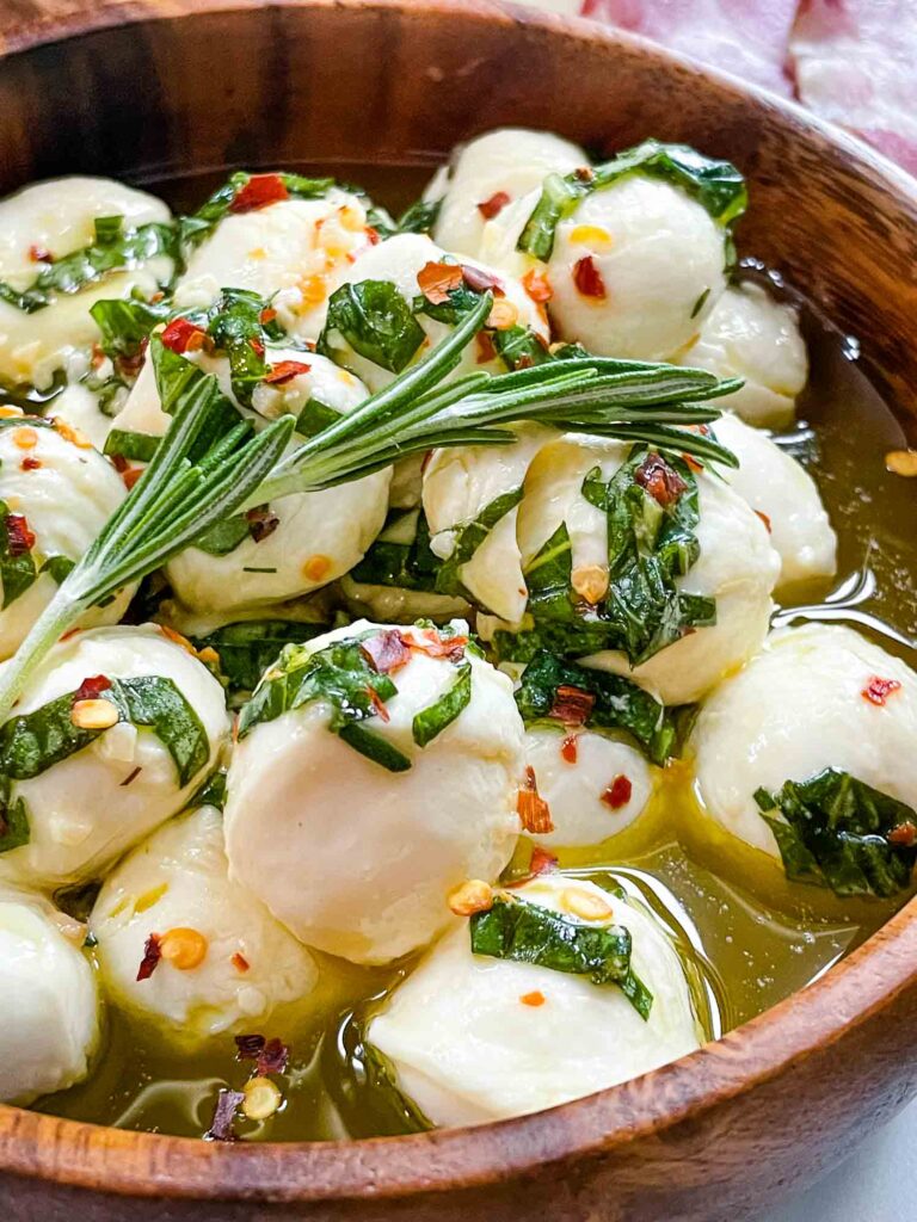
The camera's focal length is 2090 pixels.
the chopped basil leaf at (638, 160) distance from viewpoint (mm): 213
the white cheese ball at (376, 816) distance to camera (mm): 174
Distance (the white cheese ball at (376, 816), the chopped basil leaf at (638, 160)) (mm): 78
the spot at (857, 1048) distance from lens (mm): 163
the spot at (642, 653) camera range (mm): 191
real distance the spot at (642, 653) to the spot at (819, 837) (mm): 23
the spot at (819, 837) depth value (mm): 190
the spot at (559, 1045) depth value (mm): 170
